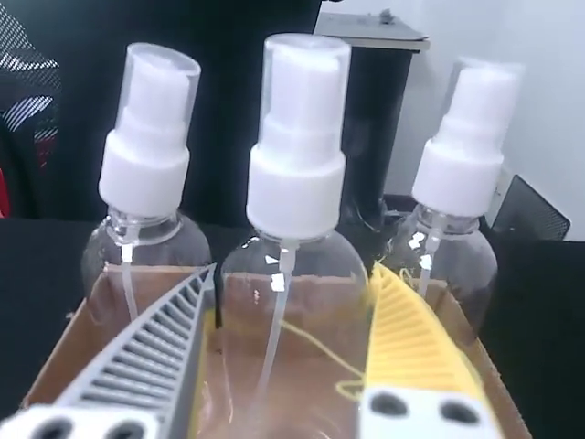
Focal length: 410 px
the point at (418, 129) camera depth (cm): 163
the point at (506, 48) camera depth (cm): 134
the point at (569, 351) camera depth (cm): 24
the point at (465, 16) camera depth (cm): 144
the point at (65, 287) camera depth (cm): 26
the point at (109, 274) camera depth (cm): 13
